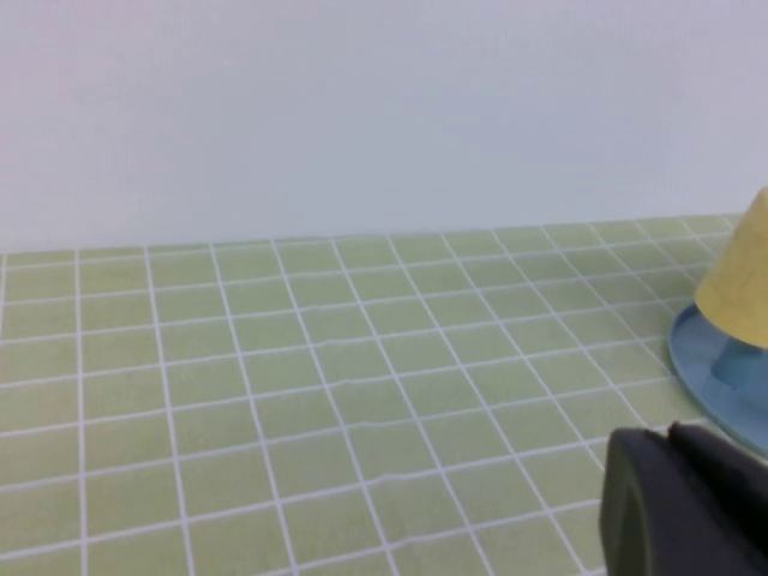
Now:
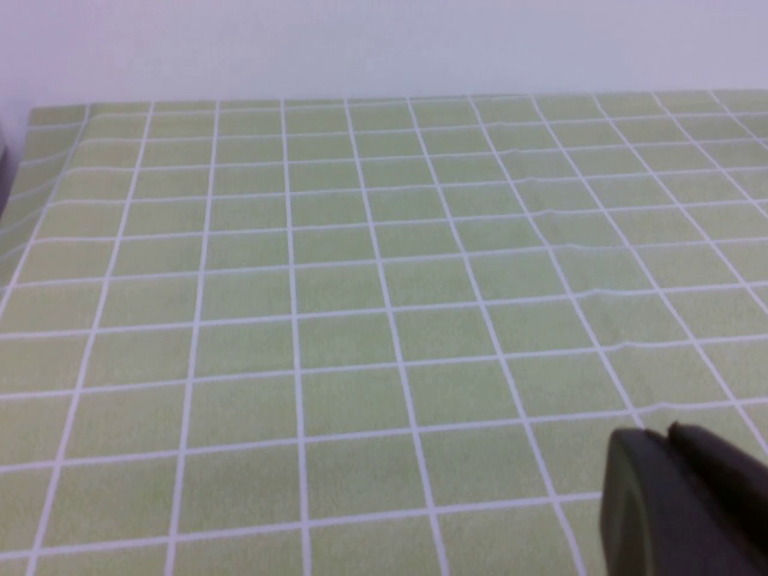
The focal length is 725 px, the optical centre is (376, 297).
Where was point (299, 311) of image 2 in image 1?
[86, 533]
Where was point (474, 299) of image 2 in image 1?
[268, 500]
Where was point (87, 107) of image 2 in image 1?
out of view
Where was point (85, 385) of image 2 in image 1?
out of view
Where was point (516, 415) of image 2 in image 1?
out of view
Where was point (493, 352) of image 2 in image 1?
[284, 564]
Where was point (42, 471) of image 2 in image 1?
out of view
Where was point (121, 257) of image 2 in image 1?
out of view
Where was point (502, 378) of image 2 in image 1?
out of view
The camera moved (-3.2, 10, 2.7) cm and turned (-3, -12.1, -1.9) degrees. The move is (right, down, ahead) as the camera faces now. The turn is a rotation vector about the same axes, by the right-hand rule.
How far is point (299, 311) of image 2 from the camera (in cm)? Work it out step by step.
Same point in image 1: (86, 533)
Lens distortion: small
Corrected for the turn = (86, 533) rotated by (3, 12.1, 1.9) degrees = (249, 473)
Shift in y = 473 − 311 = 162 px
Pixels from centre = 473 − 297 = 176 px
Depth = (focal length × move down − pixels from centre × move ahead) / shift = (725 × 10 − 176 × 2.7) / 162 = (7250 − 475.2) / 162 = 6774.8 / 162 = 41.8 cm
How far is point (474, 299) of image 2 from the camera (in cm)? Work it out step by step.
Same point in image 1: (268, 500)
Lens distortion: small
Corrected for the turn = (268, 500) rotated by (3, 12.1, 1.9) degrees = (416, 457)
Shift in y = 457 − 299 = 158 px
Pixels from centre = 457 − 297 = 160 px
Depth = (focal length × move down − pixels from centre × move ahead) / shift = (725 × 10 − 160 × 2.7) / 158 = (7250 − 432) / 158 = 6818 / 158 = 43.2 cm
